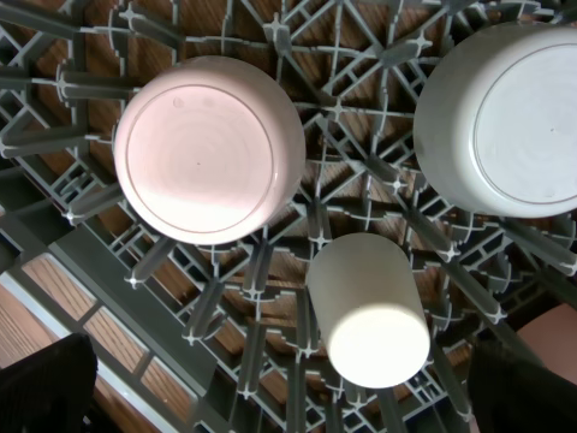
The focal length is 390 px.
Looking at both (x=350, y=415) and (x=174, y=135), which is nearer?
(x=174, y=135)

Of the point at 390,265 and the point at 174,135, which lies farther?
the point at 390,265

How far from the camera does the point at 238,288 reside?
31.8cm

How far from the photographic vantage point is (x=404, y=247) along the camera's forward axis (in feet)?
1.00

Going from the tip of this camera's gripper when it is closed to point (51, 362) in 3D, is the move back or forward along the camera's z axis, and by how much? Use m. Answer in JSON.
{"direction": "back", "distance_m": 0.018}

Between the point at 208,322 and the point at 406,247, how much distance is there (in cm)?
16.0

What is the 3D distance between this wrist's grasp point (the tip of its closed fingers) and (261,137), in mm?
133

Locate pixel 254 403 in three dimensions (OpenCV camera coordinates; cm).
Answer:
(-3.1, 16.7, 34.6)

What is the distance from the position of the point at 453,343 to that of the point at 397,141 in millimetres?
175

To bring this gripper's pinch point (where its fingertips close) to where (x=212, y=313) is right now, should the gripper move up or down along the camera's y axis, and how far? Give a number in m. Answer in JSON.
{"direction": "down", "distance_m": 0.036}

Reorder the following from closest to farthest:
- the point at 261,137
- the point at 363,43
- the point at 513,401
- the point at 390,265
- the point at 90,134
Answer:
the point at 513,401
the point at 261,137
the point at 390,265
the point at 363,43
the point at 90,134

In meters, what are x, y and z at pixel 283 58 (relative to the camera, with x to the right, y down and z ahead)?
(-0.004, -0.109, 0.268)

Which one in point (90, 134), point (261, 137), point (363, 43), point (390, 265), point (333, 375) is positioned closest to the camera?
point (261, 137)

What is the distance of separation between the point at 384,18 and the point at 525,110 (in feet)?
0.37

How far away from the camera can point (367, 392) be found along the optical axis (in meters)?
0.35

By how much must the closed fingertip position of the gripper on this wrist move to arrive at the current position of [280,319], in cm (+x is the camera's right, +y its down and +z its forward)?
(-0.5, 5.4, 23.8)

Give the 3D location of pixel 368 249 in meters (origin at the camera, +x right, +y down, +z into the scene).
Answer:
(0.053, 0.022, 0.259)

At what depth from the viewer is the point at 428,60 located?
260 mm

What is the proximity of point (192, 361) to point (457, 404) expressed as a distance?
0.20 meters

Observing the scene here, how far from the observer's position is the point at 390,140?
0.935 feet

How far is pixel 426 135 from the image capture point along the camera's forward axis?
23.7 centimetres

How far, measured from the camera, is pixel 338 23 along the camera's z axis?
260 mm

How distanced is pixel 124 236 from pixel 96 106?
3.96 inches

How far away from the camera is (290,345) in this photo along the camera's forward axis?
0.34 meters

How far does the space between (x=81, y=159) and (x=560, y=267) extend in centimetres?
33.1

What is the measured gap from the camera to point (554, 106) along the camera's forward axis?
0.20 m

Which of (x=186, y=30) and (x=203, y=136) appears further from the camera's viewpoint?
(x=186, y=30)
